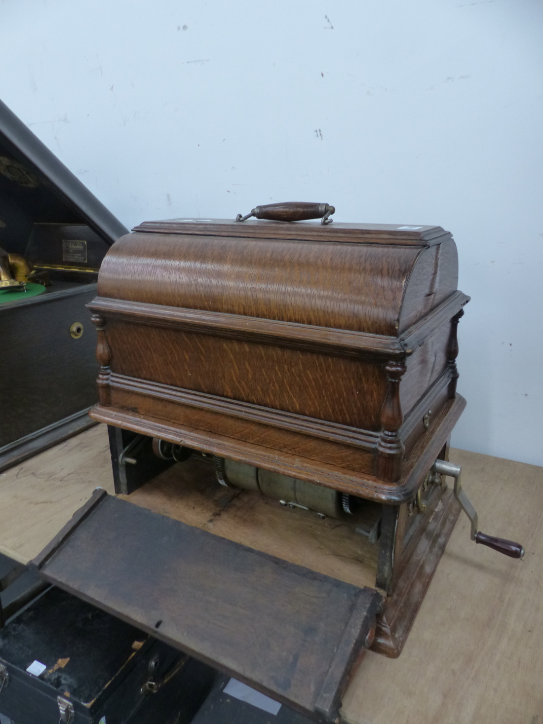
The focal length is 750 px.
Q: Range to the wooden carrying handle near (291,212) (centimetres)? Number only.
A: 98.7
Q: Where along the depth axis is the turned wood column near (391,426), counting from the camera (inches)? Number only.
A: 33.5
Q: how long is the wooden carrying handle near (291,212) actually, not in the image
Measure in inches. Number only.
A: 5.1
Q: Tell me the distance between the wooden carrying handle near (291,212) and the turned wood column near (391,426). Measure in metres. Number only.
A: 0.324
